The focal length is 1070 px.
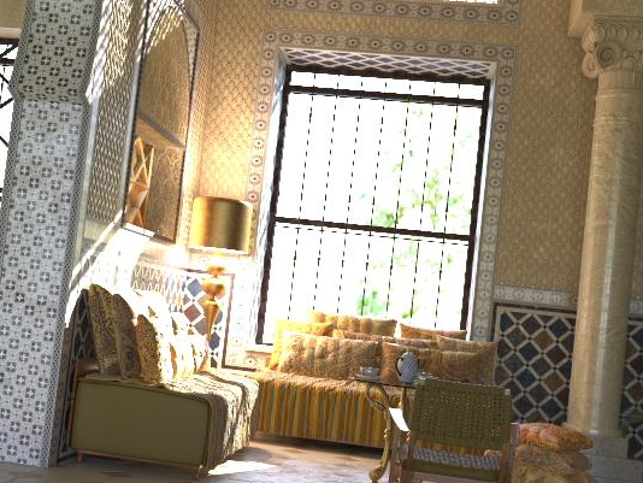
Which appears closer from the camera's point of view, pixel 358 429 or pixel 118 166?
pixel 118 166

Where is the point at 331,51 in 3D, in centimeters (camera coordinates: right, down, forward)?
(13, -249, 1400)

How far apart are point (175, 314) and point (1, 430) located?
287 centimetres

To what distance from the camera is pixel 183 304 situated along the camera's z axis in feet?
45.3

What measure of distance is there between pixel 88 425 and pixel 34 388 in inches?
24.6

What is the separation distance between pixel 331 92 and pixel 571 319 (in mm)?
4457

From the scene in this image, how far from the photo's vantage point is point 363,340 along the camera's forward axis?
13146 mm

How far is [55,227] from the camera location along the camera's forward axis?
894cm

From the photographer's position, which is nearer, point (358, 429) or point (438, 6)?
point (358, 429)

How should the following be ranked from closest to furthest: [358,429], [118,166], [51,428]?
1. [51,428]
2. [118,166]
3. [358,429]

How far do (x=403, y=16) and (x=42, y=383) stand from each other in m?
7.37

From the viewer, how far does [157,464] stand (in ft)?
32.0

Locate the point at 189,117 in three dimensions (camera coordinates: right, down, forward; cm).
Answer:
(-161, -151, 1292)

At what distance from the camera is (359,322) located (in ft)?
44.1

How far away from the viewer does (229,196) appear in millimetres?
13935

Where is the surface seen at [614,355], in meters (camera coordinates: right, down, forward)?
(3.33, 1.31, 12.54)

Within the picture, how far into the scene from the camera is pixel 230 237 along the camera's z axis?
1279 centimetres

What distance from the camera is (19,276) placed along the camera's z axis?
8936mm

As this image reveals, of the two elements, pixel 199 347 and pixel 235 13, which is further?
pixel 235 13

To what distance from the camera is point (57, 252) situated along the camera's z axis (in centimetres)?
893

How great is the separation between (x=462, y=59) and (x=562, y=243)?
265cm

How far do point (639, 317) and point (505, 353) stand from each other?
5.48ft

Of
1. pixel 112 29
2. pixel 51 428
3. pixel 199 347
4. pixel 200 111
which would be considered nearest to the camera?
pixel 51 428
